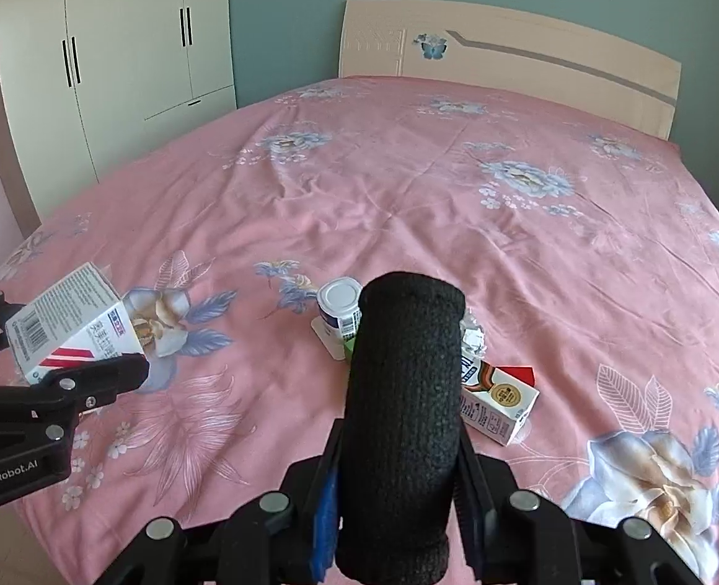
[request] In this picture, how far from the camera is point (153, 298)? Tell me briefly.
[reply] The camera depth at point (153, 298) is 19.0 inches.
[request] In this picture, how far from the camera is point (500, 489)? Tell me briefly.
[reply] The camera depth at point (500, 489) is 2.9 inches.
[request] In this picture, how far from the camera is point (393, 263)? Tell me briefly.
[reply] The camera depth at point (393, 263) is 20.5 inches.
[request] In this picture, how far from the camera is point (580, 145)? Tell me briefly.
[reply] The camera depth at point (580, 145) is 41.8 inches.
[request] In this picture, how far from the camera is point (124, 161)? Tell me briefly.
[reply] The camera depth at point (124, 161) is 70.5 inches.
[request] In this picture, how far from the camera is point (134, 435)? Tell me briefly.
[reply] The camera depth at point (134, 435) is 12.4 inches.
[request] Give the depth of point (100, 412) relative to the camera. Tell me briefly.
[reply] The depth of point (100, 412) is 13.2 inches.
